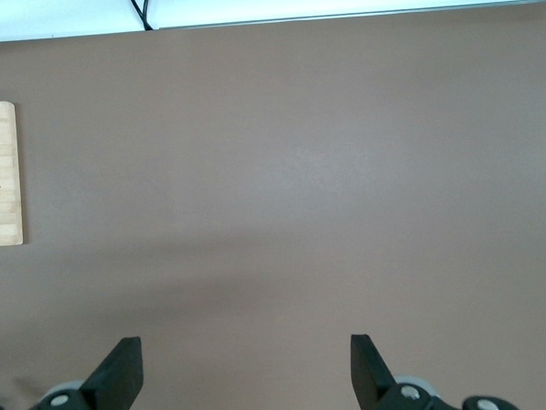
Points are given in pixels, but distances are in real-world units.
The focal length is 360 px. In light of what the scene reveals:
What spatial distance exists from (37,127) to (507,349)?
901mm

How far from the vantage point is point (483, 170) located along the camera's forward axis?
0.613 m

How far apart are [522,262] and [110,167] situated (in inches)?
28.91

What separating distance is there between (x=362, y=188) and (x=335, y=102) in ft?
0.506

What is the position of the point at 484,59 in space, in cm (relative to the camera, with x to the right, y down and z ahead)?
(36.4, -25.1, 61.2)

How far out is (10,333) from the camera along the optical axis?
1.968ft

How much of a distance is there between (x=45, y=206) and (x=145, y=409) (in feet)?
1.290

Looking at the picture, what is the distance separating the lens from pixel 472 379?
615 millimetres

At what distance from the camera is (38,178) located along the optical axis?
0.598m

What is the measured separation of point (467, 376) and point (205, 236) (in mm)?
523

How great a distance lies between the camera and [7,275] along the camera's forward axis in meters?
0.599

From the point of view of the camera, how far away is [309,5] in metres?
0.595

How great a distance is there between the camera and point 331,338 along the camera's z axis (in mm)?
611

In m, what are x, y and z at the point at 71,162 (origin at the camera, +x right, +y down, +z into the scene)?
(-0.344, -0.073, 0.600)

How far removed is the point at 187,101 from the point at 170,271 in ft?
0.959

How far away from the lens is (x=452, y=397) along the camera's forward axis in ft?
2.018

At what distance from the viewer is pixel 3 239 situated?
1.935 feet

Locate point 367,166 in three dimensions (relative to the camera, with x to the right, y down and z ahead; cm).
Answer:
(16.2, -6.6, 60.9)
